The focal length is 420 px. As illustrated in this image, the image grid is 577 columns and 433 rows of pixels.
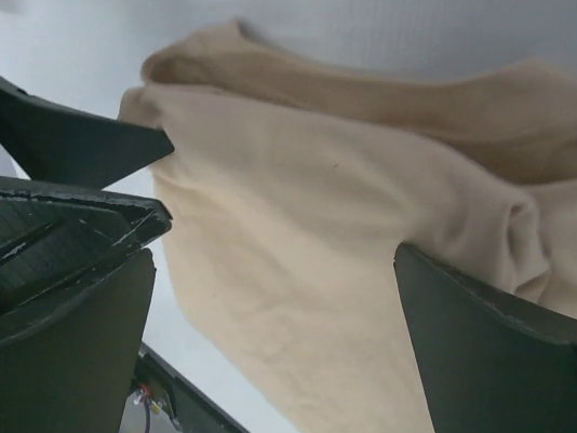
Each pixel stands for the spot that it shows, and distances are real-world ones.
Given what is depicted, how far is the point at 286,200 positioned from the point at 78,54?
268 mm

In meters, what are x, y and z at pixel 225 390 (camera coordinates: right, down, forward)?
(-0.068, 0.188, 0.456)

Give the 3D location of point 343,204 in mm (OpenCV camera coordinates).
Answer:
(24, -6, 186)

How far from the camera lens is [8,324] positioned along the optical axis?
0.081m

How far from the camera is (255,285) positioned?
0.259m

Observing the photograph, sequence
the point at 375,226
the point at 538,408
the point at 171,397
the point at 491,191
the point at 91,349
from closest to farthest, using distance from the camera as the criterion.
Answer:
the point at 538,408 < the point at 91,349 < the point at 491,191 < the point at 375,226 < the point at 171,397

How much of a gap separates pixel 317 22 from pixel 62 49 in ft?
0.932

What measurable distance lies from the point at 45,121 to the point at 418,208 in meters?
0.197

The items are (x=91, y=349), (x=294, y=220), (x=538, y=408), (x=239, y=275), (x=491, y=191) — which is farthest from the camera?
(x=239, y=275)

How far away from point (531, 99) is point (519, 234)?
4.7 centimetres

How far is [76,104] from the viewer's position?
39.6 cm

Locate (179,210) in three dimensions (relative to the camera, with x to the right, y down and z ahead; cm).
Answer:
(-7.1, -0.5, 27.6)

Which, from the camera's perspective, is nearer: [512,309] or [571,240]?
[512,309]

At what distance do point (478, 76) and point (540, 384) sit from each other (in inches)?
4.69

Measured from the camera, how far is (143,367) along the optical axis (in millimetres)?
593

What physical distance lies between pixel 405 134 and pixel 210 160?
0.118m

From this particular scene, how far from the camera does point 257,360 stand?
0.284 m

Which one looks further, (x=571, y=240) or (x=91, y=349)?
(x=571, y=240)

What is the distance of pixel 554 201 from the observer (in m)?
0.132

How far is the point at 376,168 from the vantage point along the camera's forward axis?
0.166 metres

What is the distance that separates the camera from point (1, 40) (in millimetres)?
441

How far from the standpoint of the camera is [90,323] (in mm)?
99
